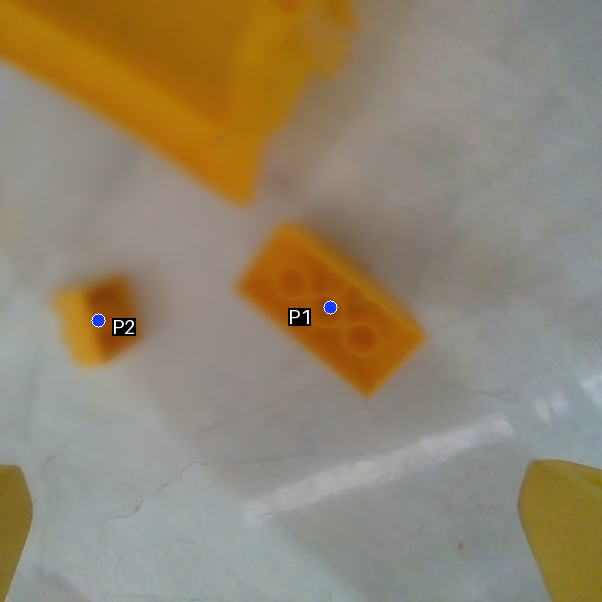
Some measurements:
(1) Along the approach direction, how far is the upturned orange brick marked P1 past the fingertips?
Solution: 9.1 cm in the pointing direction.
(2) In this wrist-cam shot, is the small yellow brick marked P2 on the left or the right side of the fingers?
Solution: My answer: left.
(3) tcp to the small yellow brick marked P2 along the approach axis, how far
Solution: 11.0 cm in the pointing direction.
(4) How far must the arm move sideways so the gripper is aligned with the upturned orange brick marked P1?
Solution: From here, 2.2 cm right.
